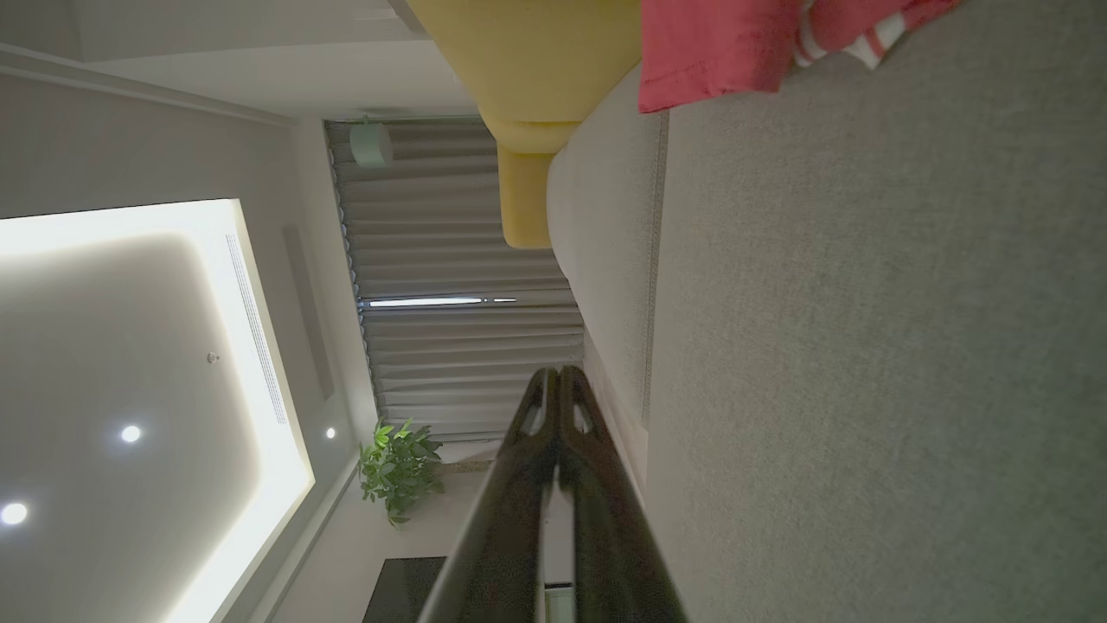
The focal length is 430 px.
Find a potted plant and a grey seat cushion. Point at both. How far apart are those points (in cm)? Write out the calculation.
Potted plant: at (398, 461), depth ≈ 332.8 cm
Grey seat cushion: at (609, 165), depth ≈ 65.9 cm
Offset in the image plane ≈ 176.8 cm
Depth offset = 332.8 − 65.9 = 266.9 cm
Distance = √(offset in the image plane² + depth offset²) = √(176.8² + 266.9²) = 320.1 cm
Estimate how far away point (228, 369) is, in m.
2.755
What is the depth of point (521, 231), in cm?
275.9
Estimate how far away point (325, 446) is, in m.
3.643
